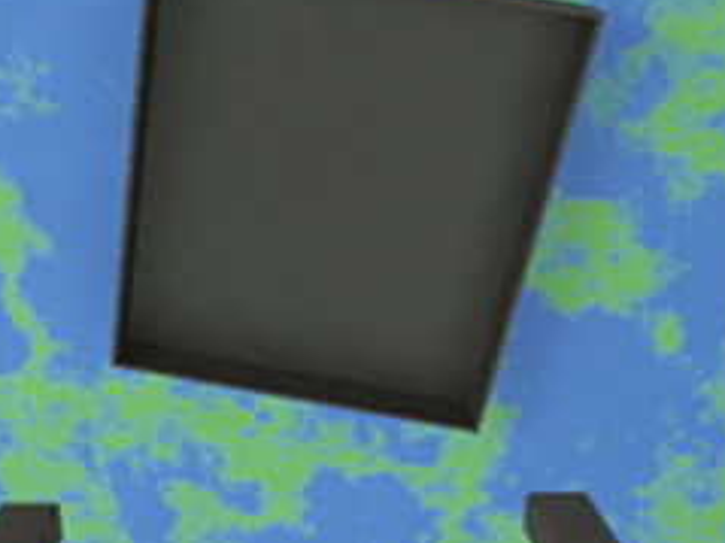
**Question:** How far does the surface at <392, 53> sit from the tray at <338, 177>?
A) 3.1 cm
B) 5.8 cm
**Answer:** B) 5.8 cm

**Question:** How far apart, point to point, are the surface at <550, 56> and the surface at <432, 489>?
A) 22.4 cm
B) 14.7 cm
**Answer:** A) 22.4 cm

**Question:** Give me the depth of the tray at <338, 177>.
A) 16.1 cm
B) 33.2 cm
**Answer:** B) 33.2 cm

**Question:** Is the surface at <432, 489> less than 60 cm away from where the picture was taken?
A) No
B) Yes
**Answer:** B) Yes

